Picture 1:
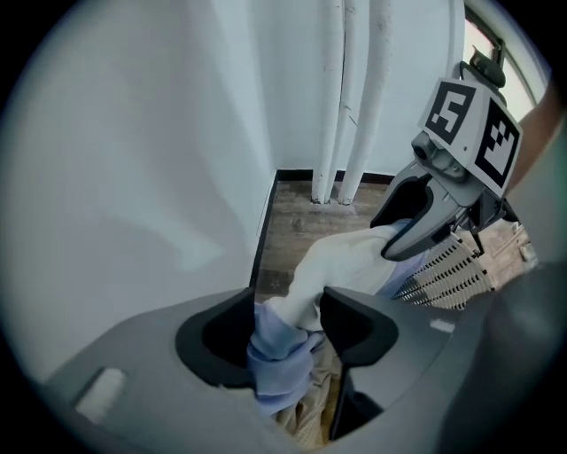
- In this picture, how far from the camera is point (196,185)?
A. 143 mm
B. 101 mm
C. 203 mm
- C
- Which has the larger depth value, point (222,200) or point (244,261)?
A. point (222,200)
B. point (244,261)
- B
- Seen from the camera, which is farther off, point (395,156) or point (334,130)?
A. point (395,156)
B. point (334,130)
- A
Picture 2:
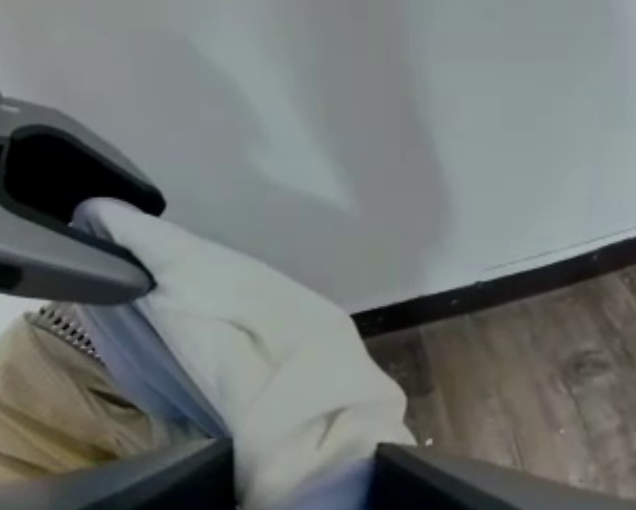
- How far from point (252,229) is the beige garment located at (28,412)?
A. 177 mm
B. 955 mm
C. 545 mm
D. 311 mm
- D
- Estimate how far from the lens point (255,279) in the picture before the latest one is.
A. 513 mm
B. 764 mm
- A
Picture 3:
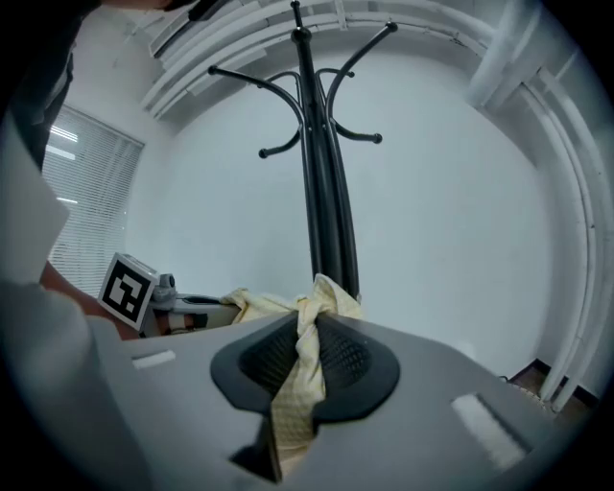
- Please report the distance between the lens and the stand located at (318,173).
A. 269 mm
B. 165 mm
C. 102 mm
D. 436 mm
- B
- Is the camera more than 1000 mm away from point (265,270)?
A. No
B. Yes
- A
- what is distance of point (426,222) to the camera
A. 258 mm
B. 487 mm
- B
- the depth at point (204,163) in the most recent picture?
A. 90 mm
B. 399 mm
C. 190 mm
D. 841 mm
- D
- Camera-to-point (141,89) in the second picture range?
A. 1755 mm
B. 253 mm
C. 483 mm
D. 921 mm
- B
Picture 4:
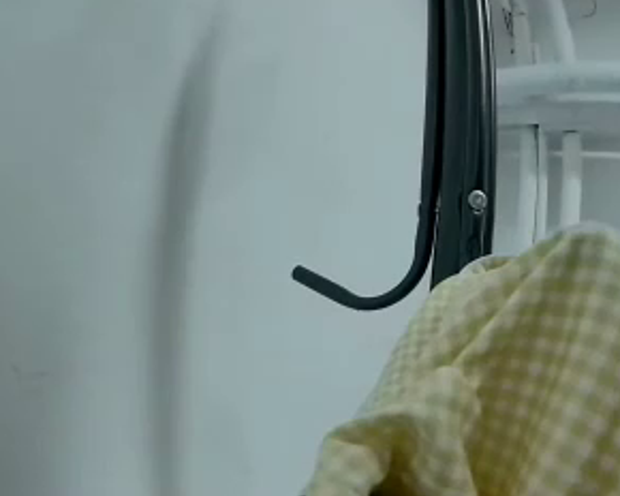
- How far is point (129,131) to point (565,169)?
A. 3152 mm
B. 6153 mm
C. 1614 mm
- C
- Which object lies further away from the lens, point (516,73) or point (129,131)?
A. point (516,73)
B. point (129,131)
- A
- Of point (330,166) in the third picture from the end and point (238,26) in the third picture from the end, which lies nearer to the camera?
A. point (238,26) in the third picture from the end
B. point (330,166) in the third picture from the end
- A
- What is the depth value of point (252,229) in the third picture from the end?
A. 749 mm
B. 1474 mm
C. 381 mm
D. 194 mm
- C
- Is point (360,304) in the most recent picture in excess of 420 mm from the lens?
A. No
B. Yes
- A
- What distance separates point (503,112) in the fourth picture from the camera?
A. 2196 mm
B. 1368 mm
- B
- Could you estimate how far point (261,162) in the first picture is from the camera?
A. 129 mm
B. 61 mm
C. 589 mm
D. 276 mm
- C
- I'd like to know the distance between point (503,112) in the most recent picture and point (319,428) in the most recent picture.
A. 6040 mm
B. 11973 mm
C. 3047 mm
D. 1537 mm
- D
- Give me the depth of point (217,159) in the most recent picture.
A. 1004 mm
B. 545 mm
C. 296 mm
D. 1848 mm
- B
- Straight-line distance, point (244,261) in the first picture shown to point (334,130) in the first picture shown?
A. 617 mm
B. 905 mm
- A
